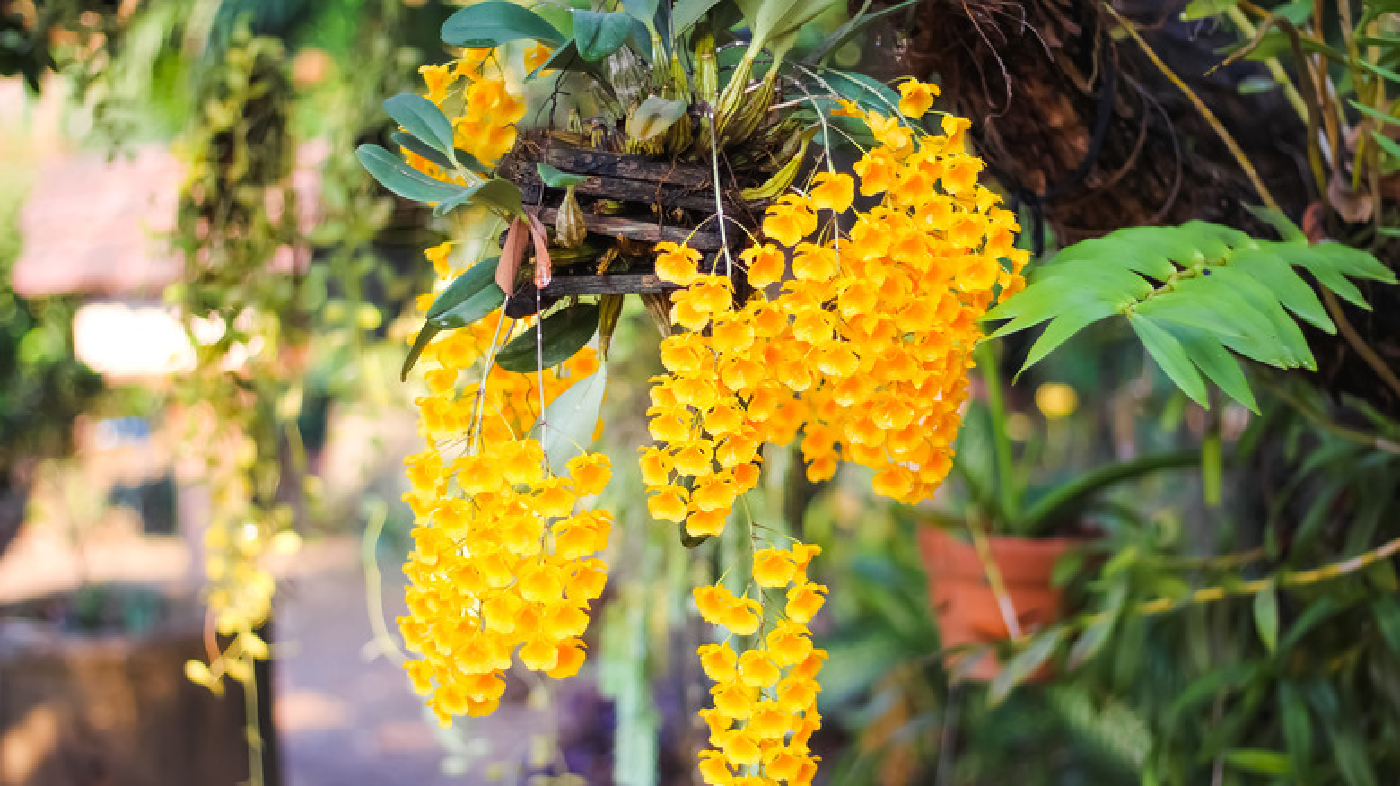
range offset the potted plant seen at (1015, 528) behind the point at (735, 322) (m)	0.90
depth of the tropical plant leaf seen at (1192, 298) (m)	0.89
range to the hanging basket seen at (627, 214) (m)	0.90
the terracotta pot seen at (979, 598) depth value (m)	1.68
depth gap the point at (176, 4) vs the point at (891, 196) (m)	0.82
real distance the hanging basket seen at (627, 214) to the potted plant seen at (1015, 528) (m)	1.00
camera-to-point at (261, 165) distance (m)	1.69
